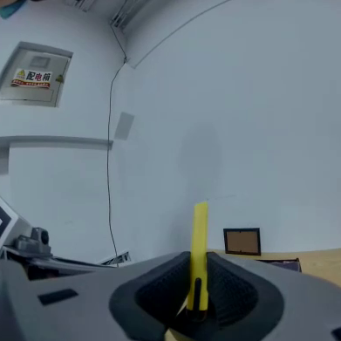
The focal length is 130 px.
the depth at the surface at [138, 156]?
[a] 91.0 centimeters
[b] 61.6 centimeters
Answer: a
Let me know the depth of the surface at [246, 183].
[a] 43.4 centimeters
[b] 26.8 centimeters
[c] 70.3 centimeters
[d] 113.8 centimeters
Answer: a
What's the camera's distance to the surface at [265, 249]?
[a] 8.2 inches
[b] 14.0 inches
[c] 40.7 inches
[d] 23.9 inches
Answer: b
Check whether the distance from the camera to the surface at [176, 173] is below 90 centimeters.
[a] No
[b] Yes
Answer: b
